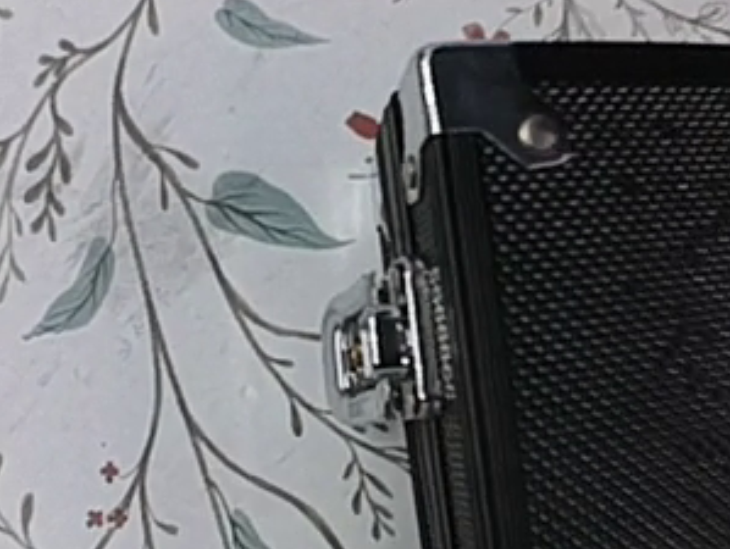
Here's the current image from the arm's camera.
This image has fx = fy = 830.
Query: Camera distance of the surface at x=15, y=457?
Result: About 165mm.
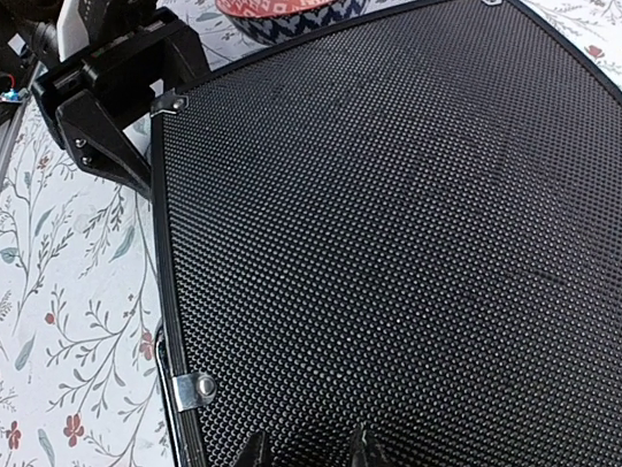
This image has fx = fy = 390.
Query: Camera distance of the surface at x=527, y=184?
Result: About 115mm.
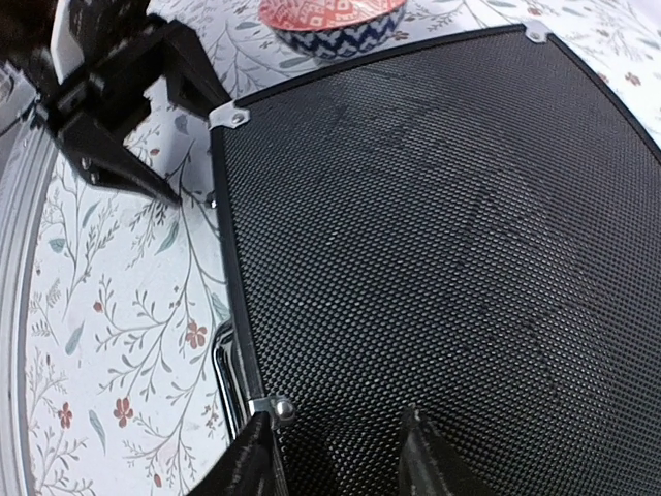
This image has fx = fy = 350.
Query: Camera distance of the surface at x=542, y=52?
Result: About 143mm.
